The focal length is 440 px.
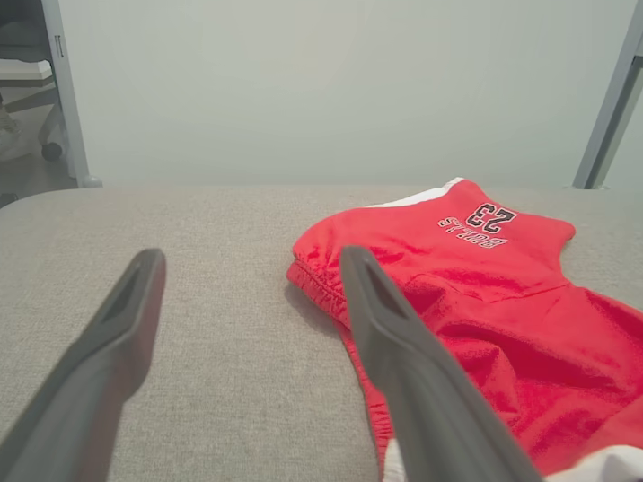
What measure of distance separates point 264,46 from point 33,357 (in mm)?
635

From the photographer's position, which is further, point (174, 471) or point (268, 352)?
point (268, 352)

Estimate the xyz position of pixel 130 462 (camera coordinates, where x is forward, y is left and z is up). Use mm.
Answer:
(227, 103, -120)

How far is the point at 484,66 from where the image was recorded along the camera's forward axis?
31.60 inches

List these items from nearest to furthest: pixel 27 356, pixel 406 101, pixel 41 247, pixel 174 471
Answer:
pixel 174 471
pixel 27 356
pixel 41 247
pixel 406 101

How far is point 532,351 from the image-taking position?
277 mm

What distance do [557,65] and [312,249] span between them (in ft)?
2.324

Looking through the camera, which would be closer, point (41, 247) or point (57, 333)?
point (57, 333)

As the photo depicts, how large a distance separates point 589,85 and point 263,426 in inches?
34.20

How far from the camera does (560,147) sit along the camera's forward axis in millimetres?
902

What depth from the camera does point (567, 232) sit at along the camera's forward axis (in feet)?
1.417

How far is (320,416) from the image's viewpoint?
0.861 feet

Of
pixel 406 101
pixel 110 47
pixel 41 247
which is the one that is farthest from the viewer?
pixel 406 101

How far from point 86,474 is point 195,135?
0.819m

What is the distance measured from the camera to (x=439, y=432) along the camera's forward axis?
0.065m

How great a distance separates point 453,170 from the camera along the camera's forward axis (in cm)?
89.7

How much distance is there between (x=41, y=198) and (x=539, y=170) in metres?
0.882

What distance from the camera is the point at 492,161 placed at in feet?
2.958

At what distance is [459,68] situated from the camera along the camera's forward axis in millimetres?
799

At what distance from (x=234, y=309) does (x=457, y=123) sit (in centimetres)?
67.1

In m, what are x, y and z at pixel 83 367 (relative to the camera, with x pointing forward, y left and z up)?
(0.067, 0.038, -0.021)

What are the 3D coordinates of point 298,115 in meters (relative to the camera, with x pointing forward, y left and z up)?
(0.814, 0.043, 0.233)

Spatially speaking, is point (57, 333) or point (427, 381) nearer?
point (427, 381)
